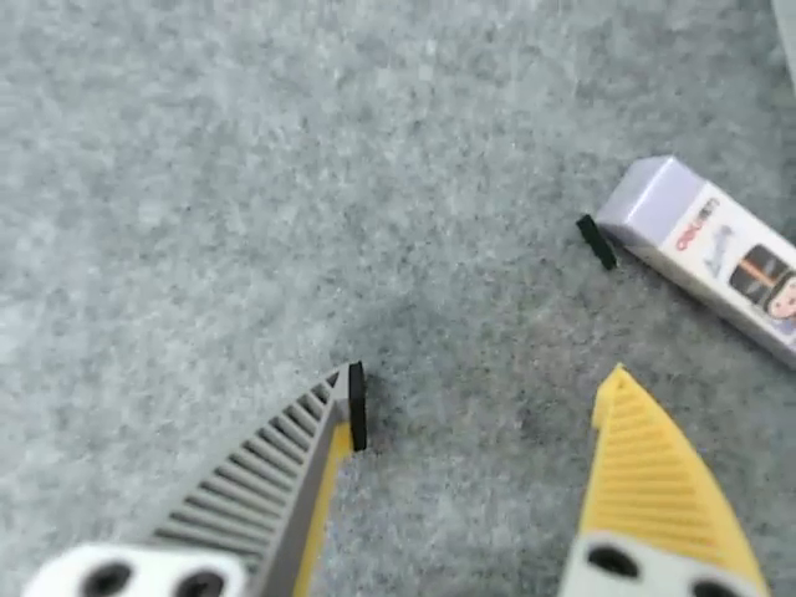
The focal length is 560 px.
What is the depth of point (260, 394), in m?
0.124
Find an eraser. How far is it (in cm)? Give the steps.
Location: (709, 266)
Opposite edges: (692, 295), (750, 214)
Size in pixels = √((750 - 692)² + (295 - 214)²) = 100 px
Real size ≈ 1.8 cm
Distance = focal length · real size / size in pixels = 560 · 1.8 / 100 = 10.1 cm
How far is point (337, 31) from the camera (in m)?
0.112
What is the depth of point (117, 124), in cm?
11.4
